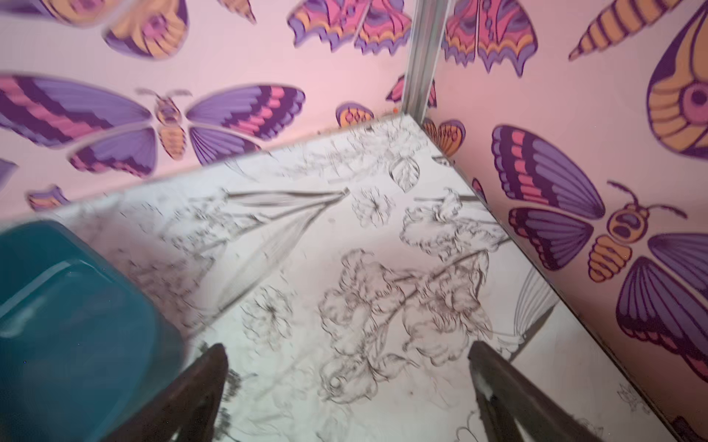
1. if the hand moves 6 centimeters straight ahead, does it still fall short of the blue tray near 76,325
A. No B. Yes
B.
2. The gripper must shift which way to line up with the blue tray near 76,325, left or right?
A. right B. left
B.
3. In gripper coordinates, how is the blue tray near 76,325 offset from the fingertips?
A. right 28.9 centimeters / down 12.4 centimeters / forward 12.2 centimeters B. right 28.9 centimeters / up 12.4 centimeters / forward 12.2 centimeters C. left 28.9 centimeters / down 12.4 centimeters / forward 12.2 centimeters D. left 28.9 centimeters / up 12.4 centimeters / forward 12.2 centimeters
C.
